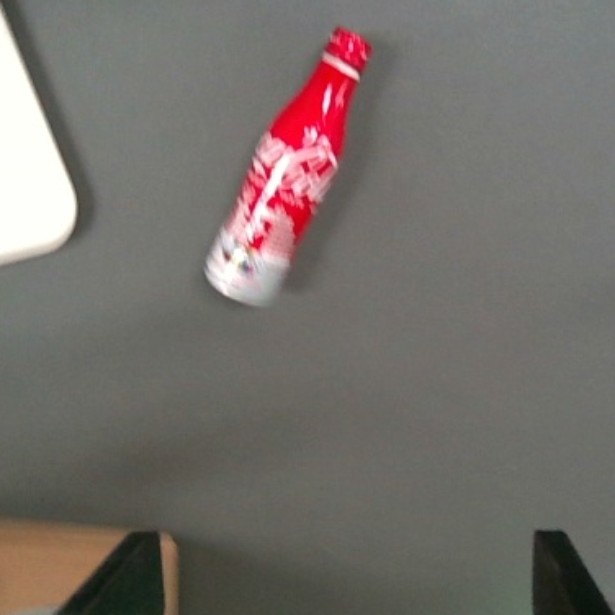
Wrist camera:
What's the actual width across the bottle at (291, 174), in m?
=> 0.050
